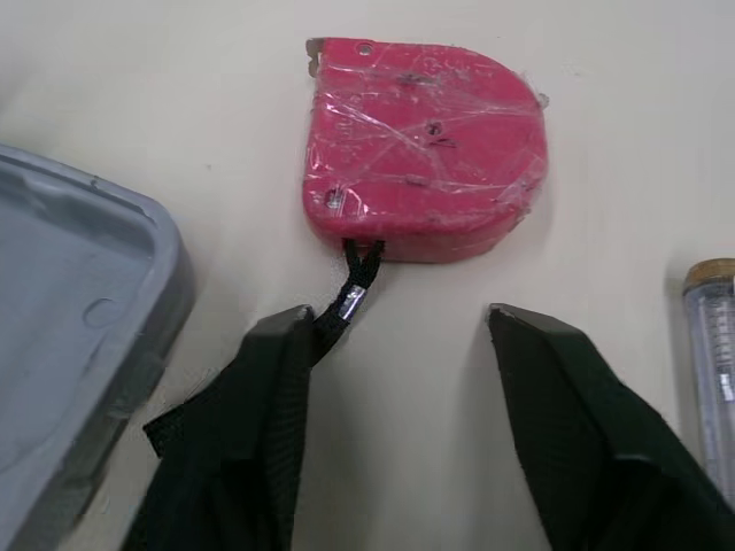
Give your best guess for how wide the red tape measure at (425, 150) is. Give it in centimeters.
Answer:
Probably around 5.6 centimeters.
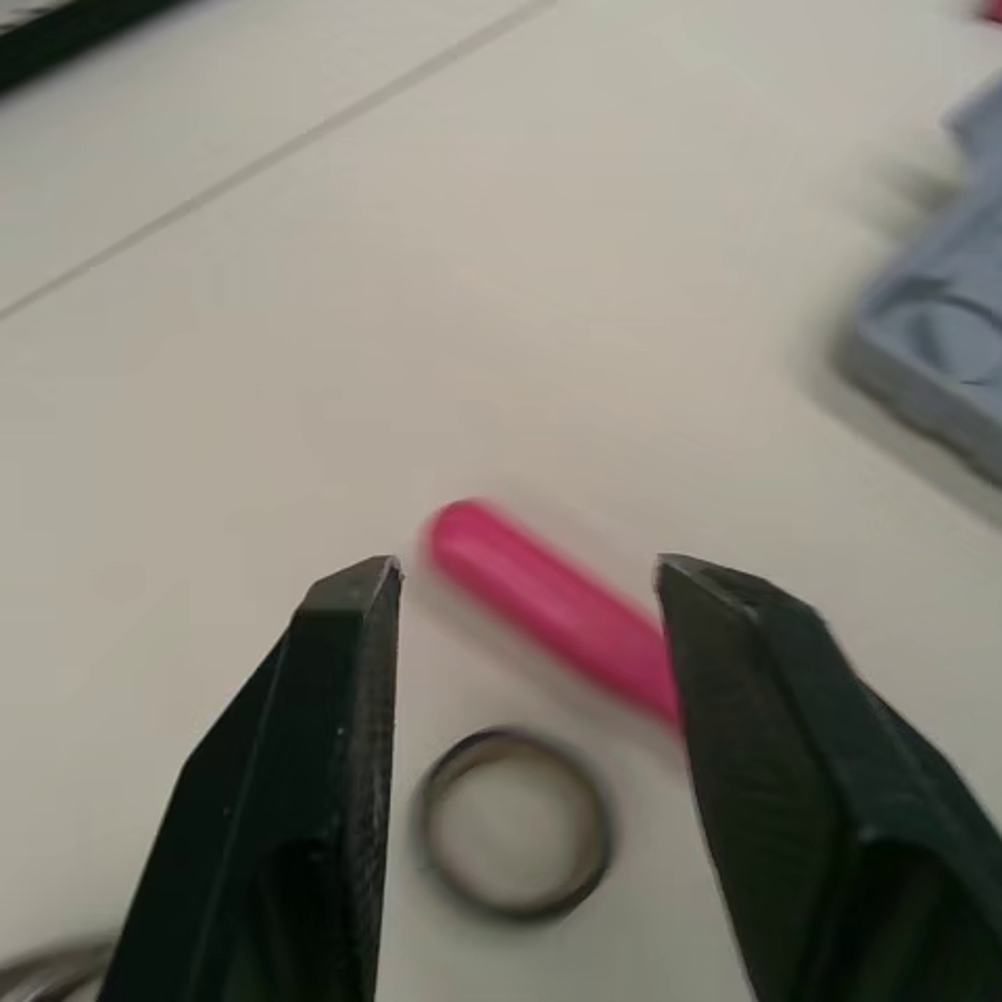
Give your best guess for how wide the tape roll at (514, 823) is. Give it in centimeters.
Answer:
Probably around 4.1 centimeters.
